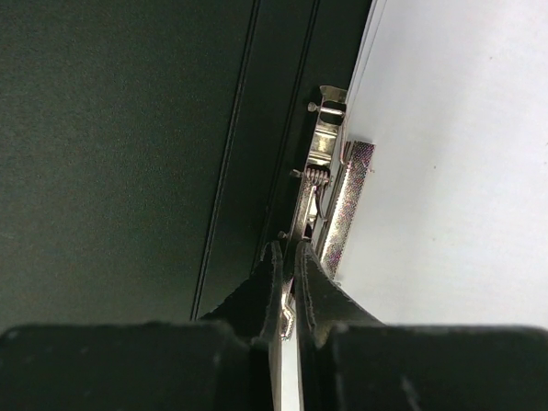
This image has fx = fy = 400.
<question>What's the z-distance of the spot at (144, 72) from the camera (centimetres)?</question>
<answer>About 13.2 centimetres</answer>
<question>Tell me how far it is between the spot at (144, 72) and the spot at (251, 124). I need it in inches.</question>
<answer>About 1.5 inches</answer>
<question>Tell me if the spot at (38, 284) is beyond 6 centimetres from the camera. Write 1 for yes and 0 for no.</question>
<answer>1</answer>
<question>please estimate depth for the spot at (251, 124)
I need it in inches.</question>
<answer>About 5.6 inches</answer>
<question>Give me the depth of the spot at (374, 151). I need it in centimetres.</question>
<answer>About 15.3 centimetres</answer>
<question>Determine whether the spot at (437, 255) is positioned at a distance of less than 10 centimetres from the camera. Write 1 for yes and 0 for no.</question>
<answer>0</answer>
